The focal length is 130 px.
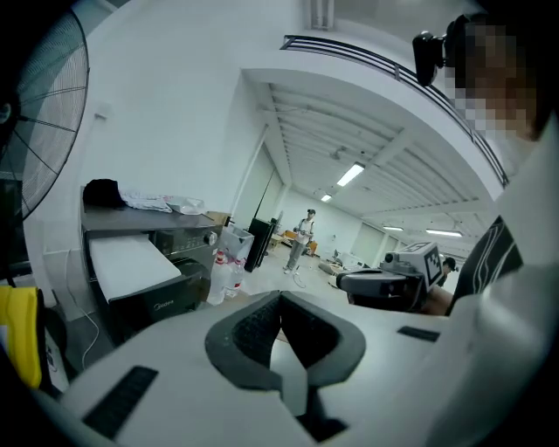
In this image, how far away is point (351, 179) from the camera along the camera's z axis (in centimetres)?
250.6

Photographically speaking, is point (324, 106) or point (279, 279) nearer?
point (324, 106)

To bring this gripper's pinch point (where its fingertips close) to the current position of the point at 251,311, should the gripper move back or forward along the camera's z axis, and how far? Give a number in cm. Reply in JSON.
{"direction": "back", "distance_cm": 3.9}

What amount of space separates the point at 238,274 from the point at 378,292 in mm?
1589

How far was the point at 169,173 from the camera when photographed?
915mm

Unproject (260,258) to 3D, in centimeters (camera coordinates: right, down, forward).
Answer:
(-38.5, 70.6, 272.3)

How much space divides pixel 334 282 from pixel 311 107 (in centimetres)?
406.6

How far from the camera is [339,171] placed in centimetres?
310.5

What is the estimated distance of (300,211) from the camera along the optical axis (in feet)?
17.803

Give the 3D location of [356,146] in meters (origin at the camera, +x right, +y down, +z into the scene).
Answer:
(1.383, -1.415, 1.936)

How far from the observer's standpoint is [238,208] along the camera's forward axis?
8.981 ft

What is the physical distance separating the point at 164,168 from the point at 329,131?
2.412 metres

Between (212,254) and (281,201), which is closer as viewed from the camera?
(212,254)

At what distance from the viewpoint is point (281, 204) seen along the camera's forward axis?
549.1 cm

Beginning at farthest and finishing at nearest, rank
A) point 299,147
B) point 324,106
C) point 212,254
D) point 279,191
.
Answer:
1. point 279,191
2. point 299,147
3. point 324,106
4. point 212,254

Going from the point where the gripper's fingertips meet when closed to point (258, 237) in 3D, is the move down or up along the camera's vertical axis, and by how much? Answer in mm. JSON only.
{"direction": "down", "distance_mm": 186}

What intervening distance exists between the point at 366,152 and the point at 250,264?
119.75 inches

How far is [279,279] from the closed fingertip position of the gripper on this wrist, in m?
2.860

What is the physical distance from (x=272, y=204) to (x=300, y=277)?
298.5 cm

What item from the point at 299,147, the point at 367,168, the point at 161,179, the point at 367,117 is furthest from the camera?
the point at 299,147

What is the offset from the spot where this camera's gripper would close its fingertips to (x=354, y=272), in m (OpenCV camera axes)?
(0.111, 0.021, 0.075)

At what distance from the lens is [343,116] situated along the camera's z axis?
1.461m

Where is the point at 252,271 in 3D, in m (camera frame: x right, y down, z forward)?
(-0.538, 0.943, 2.615)

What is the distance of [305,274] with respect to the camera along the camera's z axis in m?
3.559

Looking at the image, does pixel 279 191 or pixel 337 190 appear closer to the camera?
pixel 337 190

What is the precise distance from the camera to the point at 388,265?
0.187 meters

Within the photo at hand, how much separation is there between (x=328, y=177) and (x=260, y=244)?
9.565 feet
